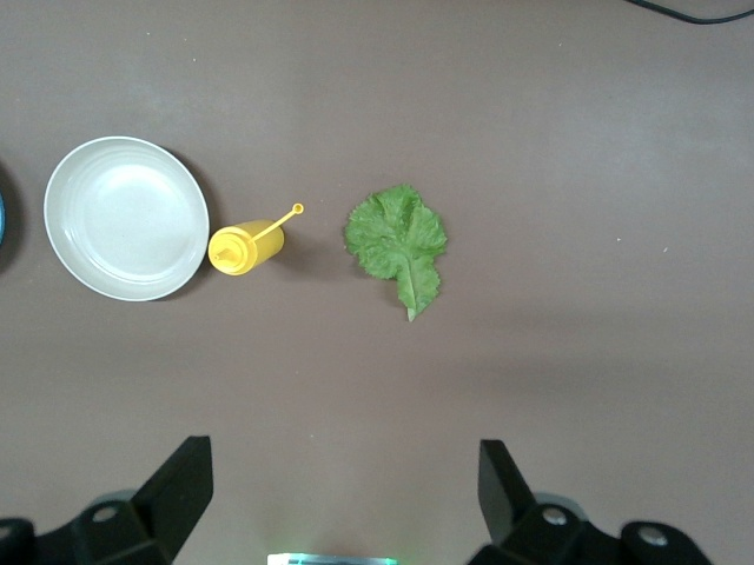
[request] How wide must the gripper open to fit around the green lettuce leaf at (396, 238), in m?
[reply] Somewhere near 0.143 metres.
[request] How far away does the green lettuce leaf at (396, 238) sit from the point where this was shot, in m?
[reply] It's 0.567 metres away.
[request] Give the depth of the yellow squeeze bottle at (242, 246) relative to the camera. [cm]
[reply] Looks like 42.9 centimetres.
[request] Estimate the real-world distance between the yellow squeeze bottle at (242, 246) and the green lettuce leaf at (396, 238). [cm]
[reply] Just about 20.5 centimetres.
